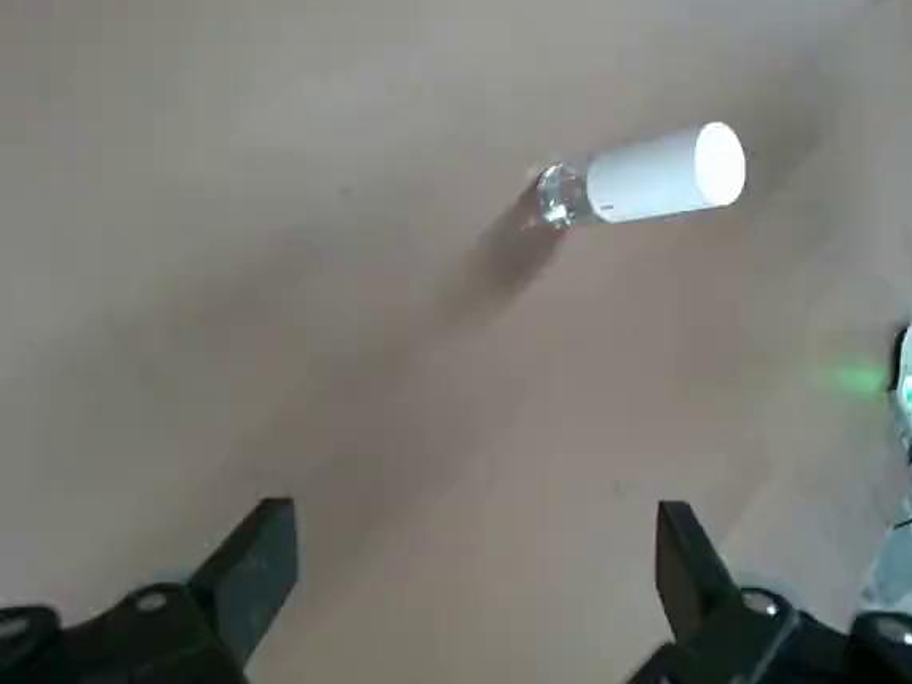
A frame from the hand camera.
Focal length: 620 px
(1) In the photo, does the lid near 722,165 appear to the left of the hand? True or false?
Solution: False
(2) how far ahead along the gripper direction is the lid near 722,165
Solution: 30.6 cm
